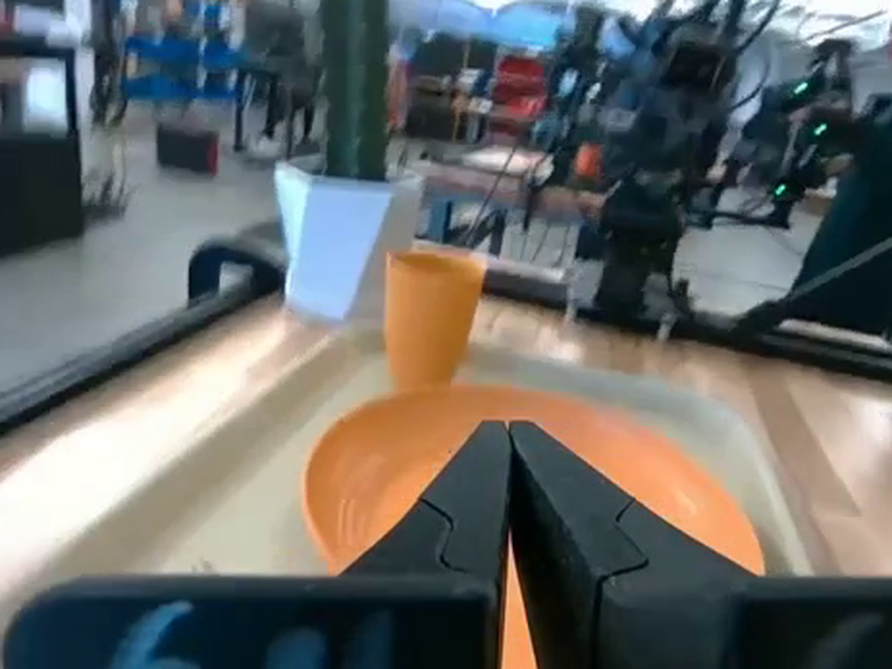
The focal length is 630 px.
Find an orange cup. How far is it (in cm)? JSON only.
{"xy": [436, 280], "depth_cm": 45.7}
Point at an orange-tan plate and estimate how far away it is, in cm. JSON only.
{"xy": [384, 450], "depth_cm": 40.3}
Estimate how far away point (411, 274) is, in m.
0.458
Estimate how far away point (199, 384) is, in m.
0.475
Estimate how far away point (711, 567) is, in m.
0.060
